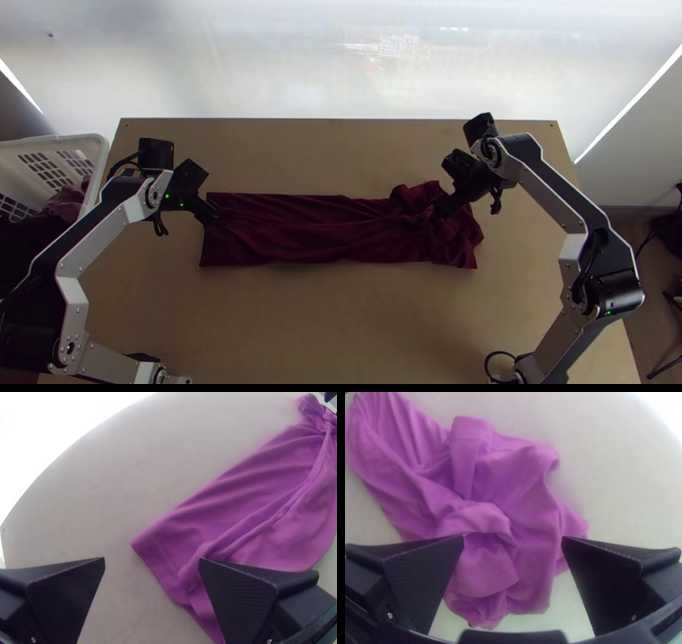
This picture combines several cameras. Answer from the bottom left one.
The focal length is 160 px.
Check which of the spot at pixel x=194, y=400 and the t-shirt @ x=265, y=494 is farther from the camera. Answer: the spot at pixel x=194, y=400
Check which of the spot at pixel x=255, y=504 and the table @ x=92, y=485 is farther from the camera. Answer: the table @ x=92, y=485
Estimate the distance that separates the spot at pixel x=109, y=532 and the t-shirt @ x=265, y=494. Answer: approx. 20.5 cm
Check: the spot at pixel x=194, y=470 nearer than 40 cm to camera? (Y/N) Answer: Y
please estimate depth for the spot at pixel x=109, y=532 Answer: approx. 19.3 cm
